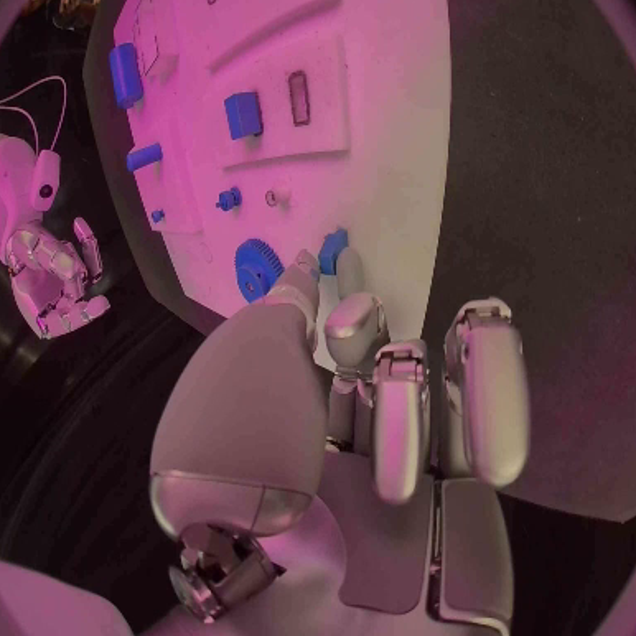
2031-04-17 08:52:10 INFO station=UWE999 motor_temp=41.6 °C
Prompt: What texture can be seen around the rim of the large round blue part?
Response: Its rim is ridged with a row of small, closely spaced teeth.

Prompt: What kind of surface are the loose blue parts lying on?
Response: They are on a pale tabletop that looks pink under the lighting.

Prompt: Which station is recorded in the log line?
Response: The log line records station UWE999.

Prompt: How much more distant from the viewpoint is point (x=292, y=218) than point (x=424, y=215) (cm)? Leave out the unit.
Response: 5.1

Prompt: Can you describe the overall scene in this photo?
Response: A robotic hand reaches over a pale table and holds a small blue part between its fingertips. Several other blue parts of different shapes are laid out on the table, and a second robotic hand is visible at the left. Much of the scene is tinted pink.

